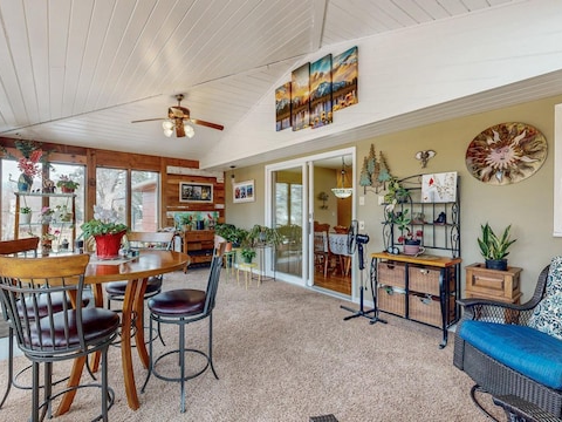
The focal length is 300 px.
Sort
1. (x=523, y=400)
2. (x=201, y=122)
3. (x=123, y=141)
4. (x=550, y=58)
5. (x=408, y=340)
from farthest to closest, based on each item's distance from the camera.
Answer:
(x=123, y=141) → (x=201, y=122) → (x=408, y=340) → (x=550, y=58) → (x=523, y=400)

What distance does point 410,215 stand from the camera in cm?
370

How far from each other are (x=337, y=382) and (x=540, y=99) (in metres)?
3.00

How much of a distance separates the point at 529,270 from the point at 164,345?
136 inches

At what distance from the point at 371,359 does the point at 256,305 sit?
1.70 m

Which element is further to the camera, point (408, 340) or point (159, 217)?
point (159, 217)

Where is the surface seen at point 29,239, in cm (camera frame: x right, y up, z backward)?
(-204, -23, -219)

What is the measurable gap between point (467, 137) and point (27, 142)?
20.1 feet

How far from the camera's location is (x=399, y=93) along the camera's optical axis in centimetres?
317

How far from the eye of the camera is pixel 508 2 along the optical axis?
8.22 ft

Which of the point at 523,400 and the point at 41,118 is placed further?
the point at 41,118

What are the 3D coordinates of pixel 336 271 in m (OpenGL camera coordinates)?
(1.06, -1.20, -6.06)

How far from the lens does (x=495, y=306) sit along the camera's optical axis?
7.67 ft

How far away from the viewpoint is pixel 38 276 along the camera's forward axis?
4.17 ft

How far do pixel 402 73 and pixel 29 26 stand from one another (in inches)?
128

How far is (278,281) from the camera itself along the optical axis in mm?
5339

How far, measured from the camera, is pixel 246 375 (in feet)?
7.30

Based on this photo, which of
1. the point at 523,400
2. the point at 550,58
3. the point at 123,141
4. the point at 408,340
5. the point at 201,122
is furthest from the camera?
the point at 123,141

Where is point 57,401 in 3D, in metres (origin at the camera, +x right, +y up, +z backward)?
(-1.49, -1.27, -1.82)

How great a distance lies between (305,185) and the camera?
503cm

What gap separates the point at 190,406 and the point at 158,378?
0.29 metres

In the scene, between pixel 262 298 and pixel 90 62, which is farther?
pixel 262 298

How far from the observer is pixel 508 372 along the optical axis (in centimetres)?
187
